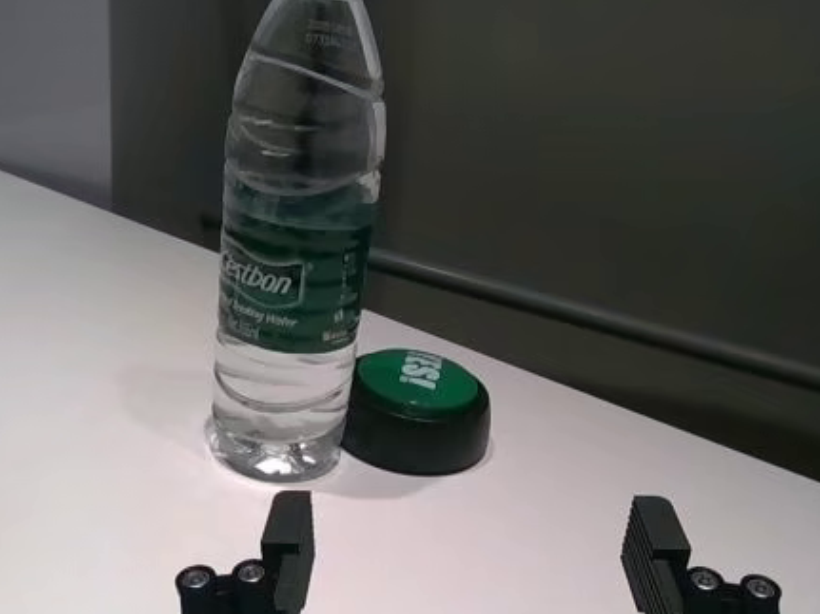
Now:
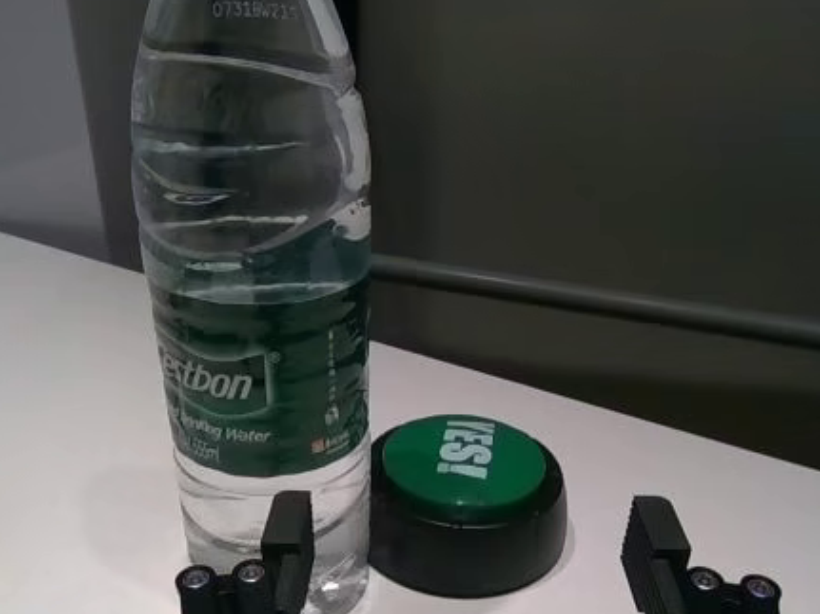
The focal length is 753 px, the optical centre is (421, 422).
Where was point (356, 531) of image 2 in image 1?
[339, 410]
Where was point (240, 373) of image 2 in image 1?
[284, 275]
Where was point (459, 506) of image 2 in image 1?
[412, 405]
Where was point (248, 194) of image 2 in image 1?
[307, 156]
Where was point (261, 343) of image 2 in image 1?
[301, 255]
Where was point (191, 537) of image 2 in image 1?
[219, 399]
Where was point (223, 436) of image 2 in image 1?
[264, 319]
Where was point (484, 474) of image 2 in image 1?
[433, 386]
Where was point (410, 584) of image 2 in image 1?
[371, 461]
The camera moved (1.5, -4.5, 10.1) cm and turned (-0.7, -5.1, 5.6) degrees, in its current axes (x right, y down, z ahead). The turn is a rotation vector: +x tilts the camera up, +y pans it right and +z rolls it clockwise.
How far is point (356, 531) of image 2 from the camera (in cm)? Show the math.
In image 1: (339, 410)
Lens distortion: small
Corrected for the turn = (339, 410) rotated by (0.7, 5.1, -5.6) degrees = (405, 406)
Disparity in y = 406 - 531 = -125 px
Pixels from centre = 406 - 422 = -16 px
Depth = (focal length · move down - pixels from centre · move ahead) / disparity = (753 · (-4.5) - (-16) · 10.1) / (-125) = (-3388.5 - (-161.6)) / (-125) = -3226.9 / (-125) = 25.8 cm
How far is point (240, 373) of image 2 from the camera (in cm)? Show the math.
In image 1: (284, 275)
Lens distortion: small
Corrected for the turn = (284, 275) rotated by (0.7, 5.1, -5.6) degrees = (338, 278)
Disparity in x = 338 - 240 = 98 px
Pixels from centre = 338 - 421 = -83 px
Depth = (focal length · move right - pixels from centre · move ahead) / disparity = (753 · 1.5 - (-83) · 10.1) / 98 = (1129.5 - (-838.3)) / 98 = 1967.8 / 98 = 20.1 cm
